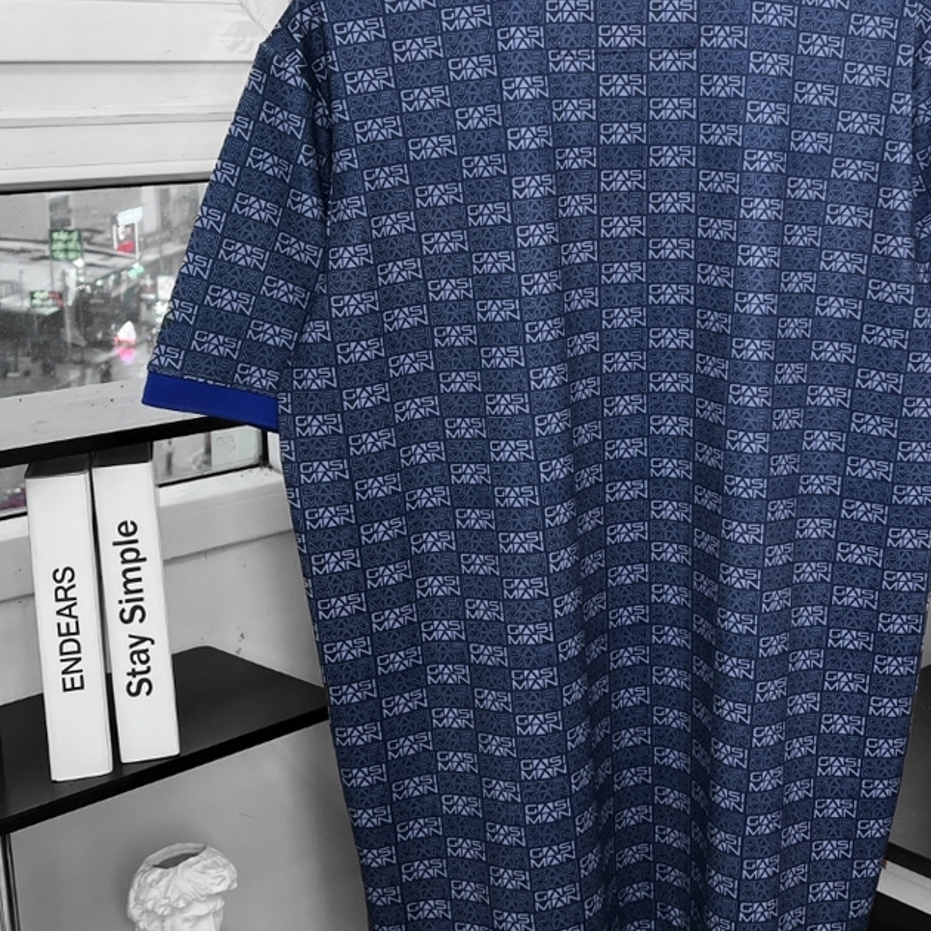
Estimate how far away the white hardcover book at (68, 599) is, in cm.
132.3
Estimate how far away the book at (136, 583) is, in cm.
135.3
